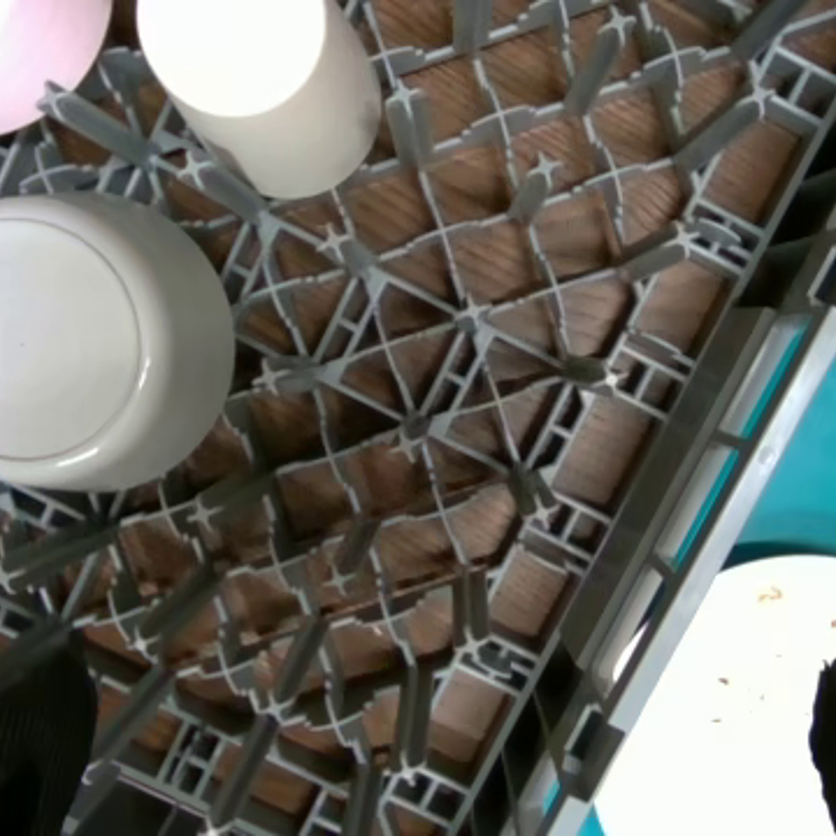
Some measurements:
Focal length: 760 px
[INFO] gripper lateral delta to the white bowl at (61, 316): 131 mm to the left
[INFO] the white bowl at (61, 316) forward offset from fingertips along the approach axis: 169 mm
